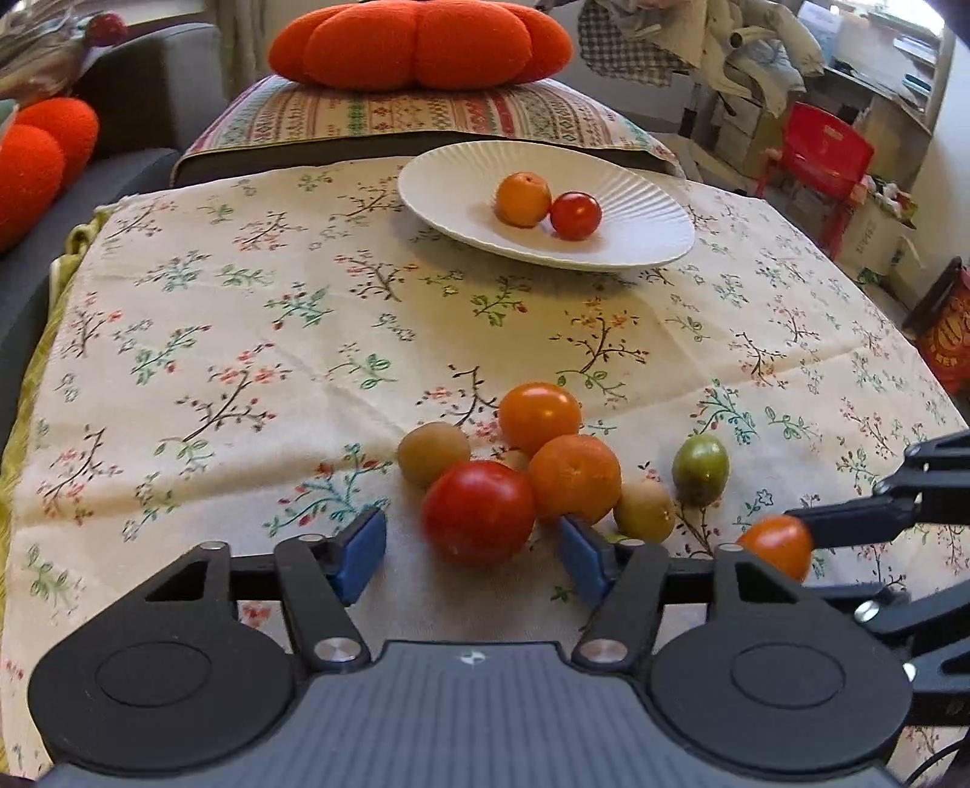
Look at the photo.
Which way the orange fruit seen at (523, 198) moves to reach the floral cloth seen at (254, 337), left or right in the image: left.
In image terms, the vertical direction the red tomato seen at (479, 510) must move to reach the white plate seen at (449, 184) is up.
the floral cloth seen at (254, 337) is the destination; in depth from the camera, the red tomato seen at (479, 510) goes farther
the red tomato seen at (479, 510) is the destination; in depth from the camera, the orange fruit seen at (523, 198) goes closer
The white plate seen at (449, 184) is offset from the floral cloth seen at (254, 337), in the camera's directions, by 102mm to the right, 130mm up and 83mm forward.
